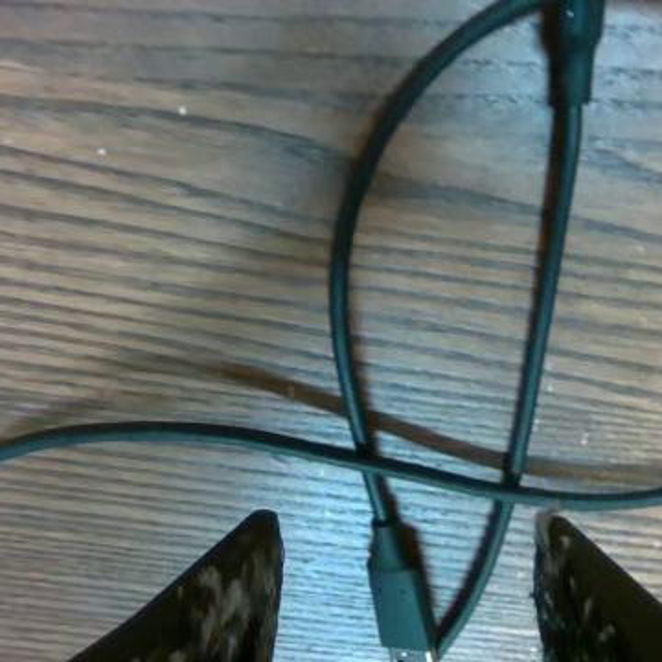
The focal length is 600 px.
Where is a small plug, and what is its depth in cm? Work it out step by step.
Pixel: (405, 622)
Edge pixels: (373, 598), (428, 587)
Span in the image = √((428 − 373)² + (598 − 587)²) = 56 px
True span ≈ 1.4 cm
Distance from the camera = focal length × true span ÷ span in the image = 600 × 1.4 ÷ 56 = 15.0 cm
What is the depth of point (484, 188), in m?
0.13
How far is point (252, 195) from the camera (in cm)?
12.6
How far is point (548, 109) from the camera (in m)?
0.12
